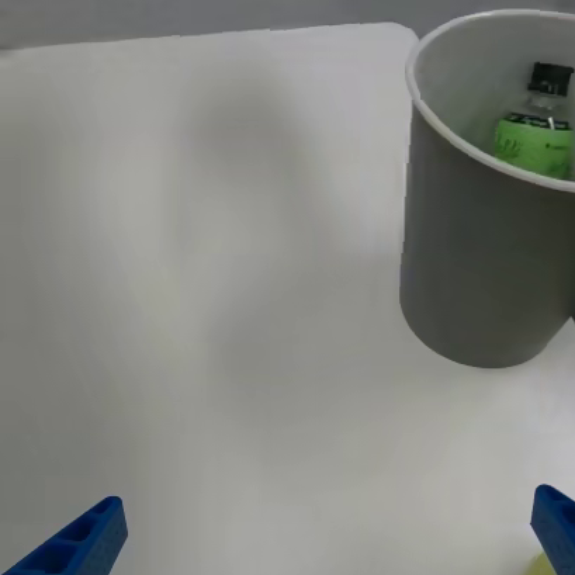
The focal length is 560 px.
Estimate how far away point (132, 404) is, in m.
0.474
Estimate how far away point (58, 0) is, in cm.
145.9
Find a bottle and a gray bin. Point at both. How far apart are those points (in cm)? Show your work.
Bottle: at (534, 138), depth: about 42.9 cm
Gray bin: at (477, 273), depth: about 40.3 cm
Offset in the image plane: about 12.1 cm
Depth offset = 42.9 - 40.3 = 2.6 cm
Straight-line distance = sqrt(offset in the image plane^2 + depth offset^2) = sqrt(12.1^2 + 2.6^2) = 12.4 cm
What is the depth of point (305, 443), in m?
0.462
